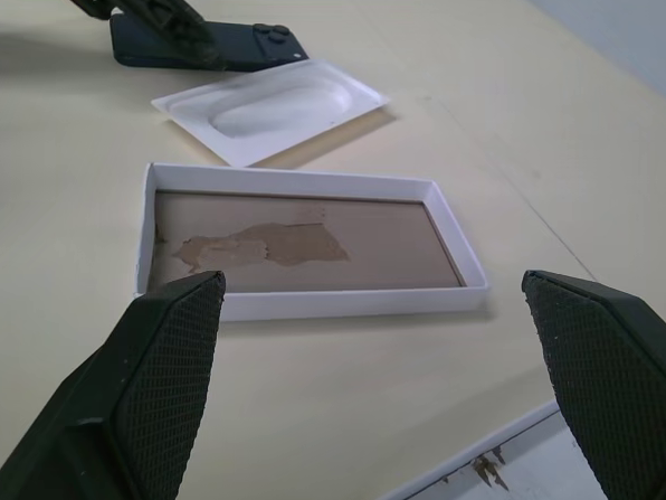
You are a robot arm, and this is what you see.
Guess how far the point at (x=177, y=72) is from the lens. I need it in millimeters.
350 mm
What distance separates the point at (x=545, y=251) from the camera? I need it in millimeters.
284 mm
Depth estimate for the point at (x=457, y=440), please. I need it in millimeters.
185 mm
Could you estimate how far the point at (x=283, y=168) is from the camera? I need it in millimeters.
291 mm
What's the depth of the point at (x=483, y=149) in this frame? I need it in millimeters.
358 mm
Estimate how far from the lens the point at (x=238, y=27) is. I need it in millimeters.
408 mm
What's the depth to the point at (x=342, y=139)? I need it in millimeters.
331 mm
